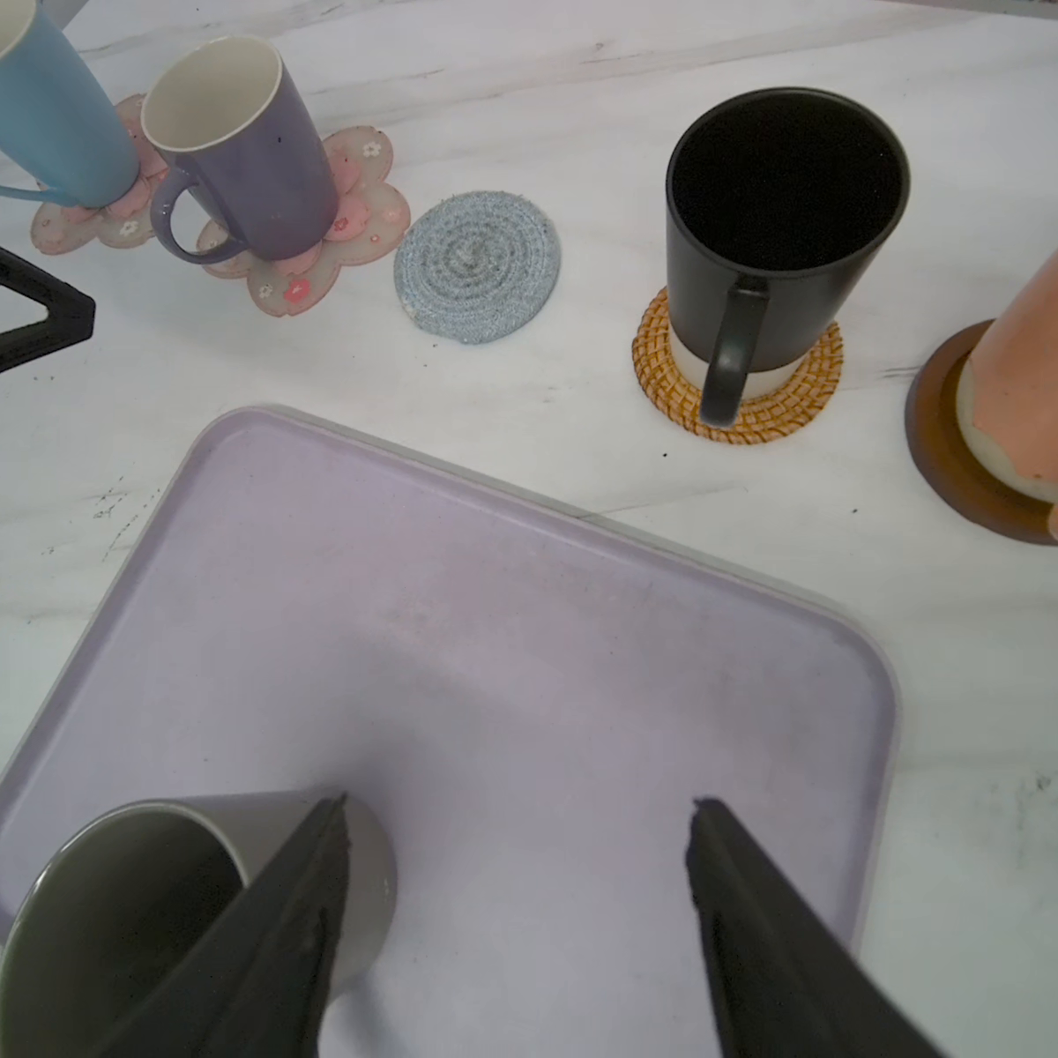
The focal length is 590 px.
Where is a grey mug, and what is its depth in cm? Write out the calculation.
Position in the image: (257, 163)
Opposite edges: (165, 157), (320, 141)
Size in the image = sqrt((320 - 165)^2 + (157 - 141)^2) = 156 px
True size: about 8.7 cm
Depth = focal length * true size / size in the image = 590 * 8.7 / 156 = 32.9 cm
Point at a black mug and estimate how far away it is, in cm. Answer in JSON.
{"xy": [786, 174], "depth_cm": 26.6}
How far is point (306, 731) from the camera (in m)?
0.29
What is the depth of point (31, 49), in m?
0.36
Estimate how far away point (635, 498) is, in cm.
30.8
